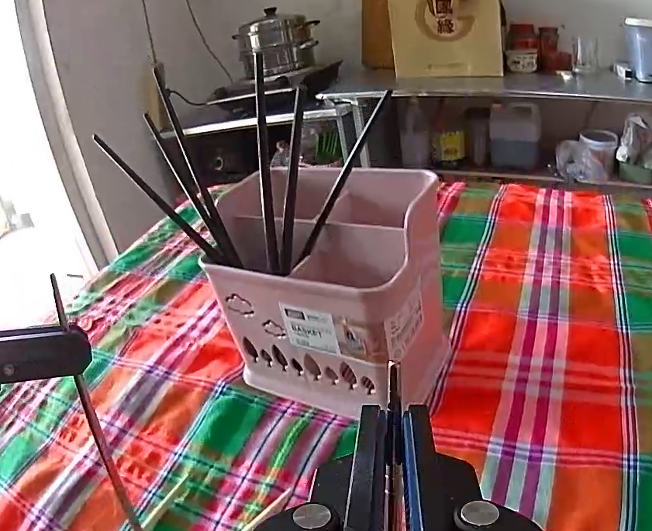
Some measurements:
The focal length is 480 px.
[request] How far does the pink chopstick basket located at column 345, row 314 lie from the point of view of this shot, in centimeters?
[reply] 27.0
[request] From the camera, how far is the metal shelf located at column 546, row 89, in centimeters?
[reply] 102.7
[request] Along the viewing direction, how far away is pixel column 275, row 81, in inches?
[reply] 52.8
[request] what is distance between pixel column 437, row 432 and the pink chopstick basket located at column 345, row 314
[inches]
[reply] 4.0
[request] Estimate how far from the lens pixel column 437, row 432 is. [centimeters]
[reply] 28.7
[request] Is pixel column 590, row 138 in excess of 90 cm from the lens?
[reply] yes
